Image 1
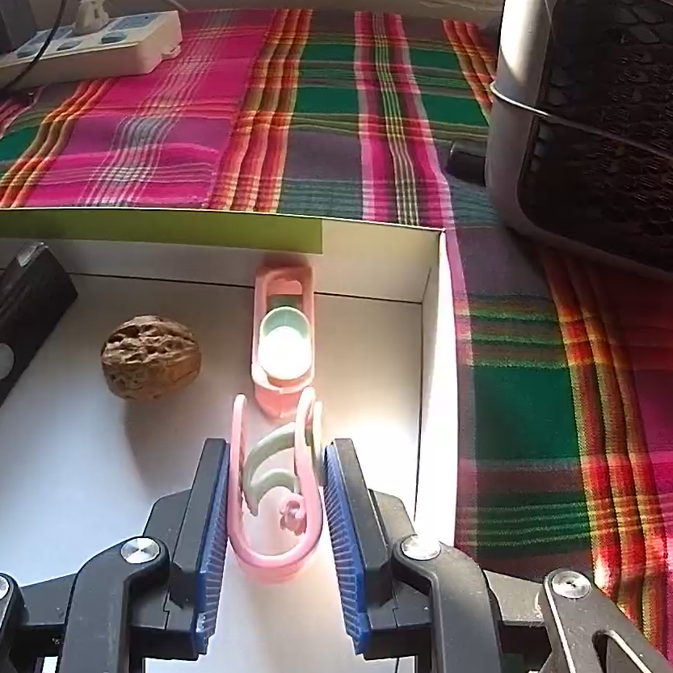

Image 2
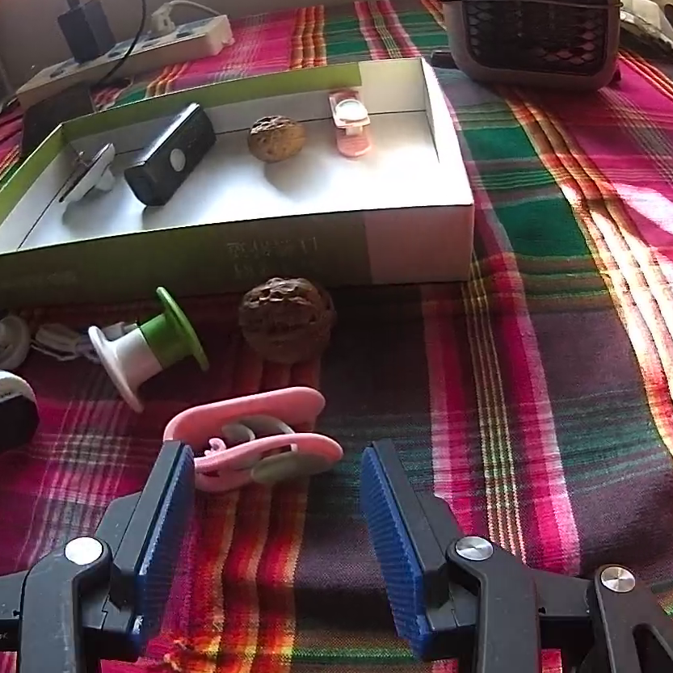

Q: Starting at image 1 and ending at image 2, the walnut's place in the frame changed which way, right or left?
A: right
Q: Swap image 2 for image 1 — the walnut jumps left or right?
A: left
